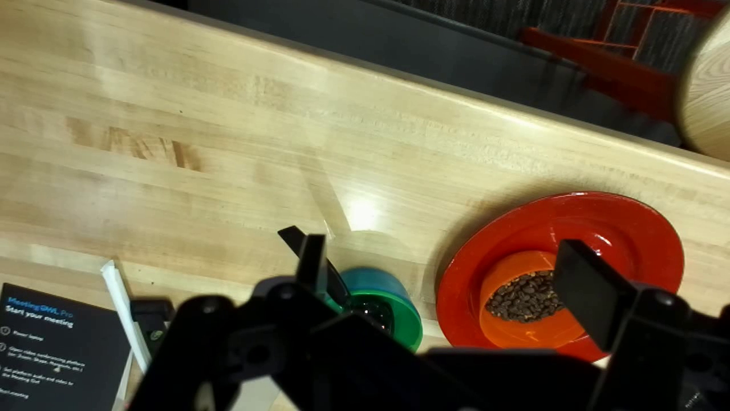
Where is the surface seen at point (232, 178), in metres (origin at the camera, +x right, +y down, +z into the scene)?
(-0.129, -0.026, 0.407)

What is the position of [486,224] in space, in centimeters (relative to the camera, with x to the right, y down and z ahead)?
(11.8, 1.8, 40.9)

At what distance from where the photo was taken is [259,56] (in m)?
0.349

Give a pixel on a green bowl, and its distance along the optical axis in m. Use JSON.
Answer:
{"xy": [406, 326], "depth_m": 0.471}

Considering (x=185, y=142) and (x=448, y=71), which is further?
(x=448, y=71)

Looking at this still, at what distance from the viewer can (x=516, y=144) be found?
390 mm

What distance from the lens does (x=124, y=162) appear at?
15.69 inches

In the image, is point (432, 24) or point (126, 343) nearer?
point (126, 343)

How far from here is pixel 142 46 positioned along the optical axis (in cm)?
34.5

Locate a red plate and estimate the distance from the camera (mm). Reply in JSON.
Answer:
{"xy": [465, 279], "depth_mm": 451}

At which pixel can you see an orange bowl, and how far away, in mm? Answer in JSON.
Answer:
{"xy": [516, 335], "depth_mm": 486}

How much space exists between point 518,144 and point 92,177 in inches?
16.10

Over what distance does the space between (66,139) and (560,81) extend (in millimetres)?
1416

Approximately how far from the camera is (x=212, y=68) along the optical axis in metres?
0.354

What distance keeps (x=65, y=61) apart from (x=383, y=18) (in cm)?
111.2

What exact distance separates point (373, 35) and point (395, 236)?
1.070 meters

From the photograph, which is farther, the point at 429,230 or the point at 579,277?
the point at 429,230

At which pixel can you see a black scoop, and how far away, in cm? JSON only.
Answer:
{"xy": [292, 236], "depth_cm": 33.7}

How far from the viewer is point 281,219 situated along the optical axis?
432mm

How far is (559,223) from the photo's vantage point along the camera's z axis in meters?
0.428

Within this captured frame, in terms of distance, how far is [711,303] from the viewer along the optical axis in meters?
0.500
